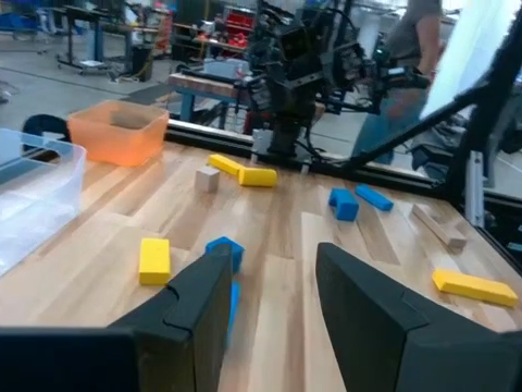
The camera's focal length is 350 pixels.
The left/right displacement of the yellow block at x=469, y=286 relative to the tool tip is 25.4 centimeters right.
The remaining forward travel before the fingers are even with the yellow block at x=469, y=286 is 26.1 centimeters.
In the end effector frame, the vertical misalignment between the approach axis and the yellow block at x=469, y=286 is 18.6 centimeters down.
